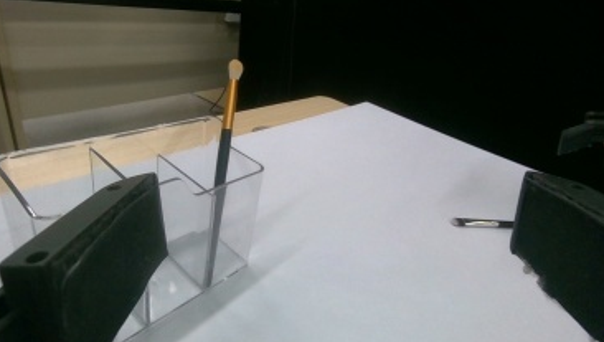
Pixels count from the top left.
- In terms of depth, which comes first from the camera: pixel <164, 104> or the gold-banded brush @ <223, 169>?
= gold-banded brush @ <223, 169>
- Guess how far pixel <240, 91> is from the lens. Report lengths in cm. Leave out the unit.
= 153
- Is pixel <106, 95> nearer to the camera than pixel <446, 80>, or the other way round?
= pixel <446, 80>
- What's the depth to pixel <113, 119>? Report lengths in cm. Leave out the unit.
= 176
